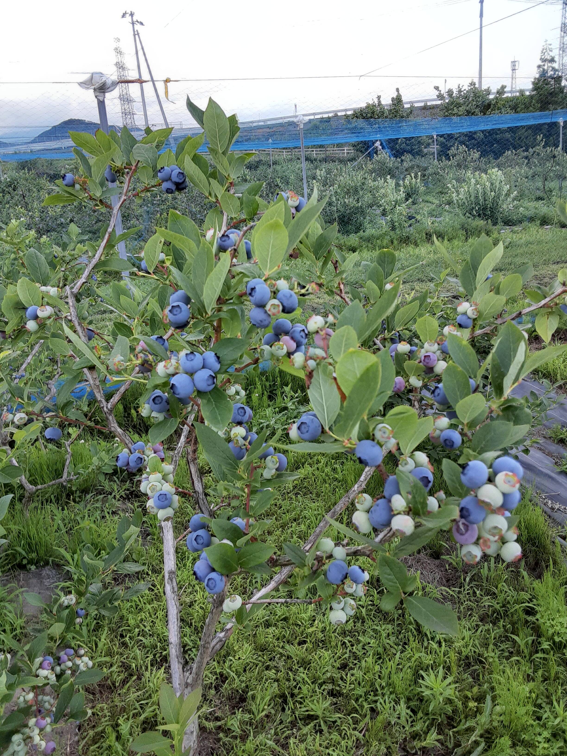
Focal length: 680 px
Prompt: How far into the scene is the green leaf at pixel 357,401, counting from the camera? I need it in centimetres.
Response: About 43.1 cm

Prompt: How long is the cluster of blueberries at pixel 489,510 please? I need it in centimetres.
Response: About 7.0 cm

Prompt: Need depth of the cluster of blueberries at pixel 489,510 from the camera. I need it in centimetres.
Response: About 43.9 cm

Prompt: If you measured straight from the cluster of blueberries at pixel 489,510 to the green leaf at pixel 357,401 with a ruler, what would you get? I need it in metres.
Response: About 0.112 m

